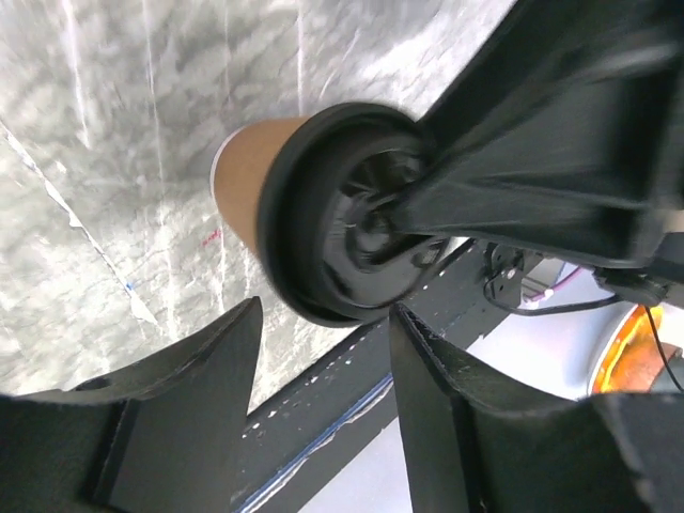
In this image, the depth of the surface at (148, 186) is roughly 19.8 centimeters.
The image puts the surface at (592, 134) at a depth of 11.1 centimeters.
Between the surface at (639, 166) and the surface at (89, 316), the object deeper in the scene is the surface at (89, 316).
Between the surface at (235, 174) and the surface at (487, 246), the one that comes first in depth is the surface at (235, 174).
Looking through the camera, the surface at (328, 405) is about 33.5 centimeters away.
